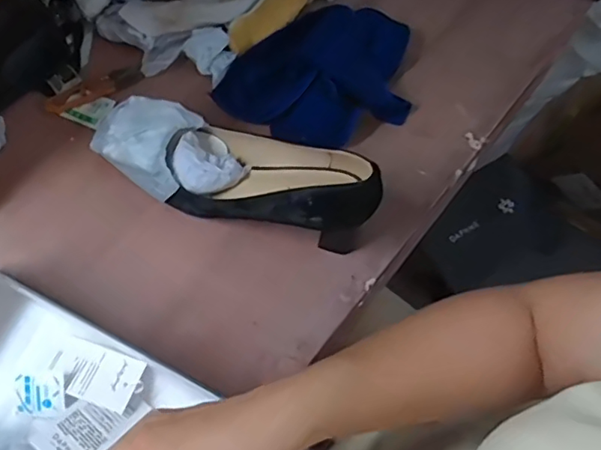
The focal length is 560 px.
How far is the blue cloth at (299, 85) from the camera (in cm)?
52.1
